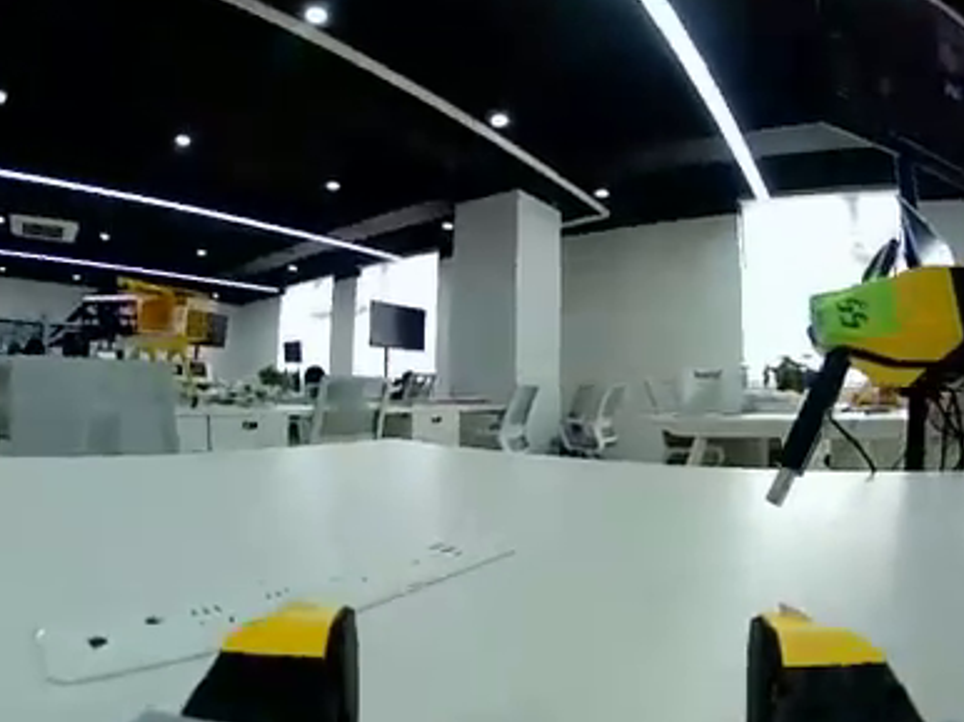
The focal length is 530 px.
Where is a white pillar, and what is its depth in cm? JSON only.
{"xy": [505, 328], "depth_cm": 427.2}
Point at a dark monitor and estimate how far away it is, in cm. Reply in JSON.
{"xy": [393, 323], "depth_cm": 409.4}
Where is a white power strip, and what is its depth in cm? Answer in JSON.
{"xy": [138, 640], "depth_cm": 15.2}
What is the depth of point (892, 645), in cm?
17.0
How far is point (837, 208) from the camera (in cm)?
413.6
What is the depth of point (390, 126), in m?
3.618
